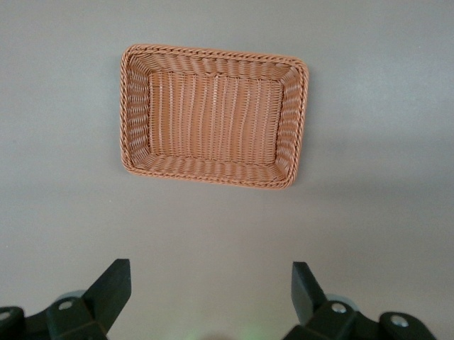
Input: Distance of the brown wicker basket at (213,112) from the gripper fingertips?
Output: 44.5 centimetres
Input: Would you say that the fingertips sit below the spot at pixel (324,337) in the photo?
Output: no
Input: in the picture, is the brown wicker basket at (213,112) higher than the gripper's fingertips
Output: yes
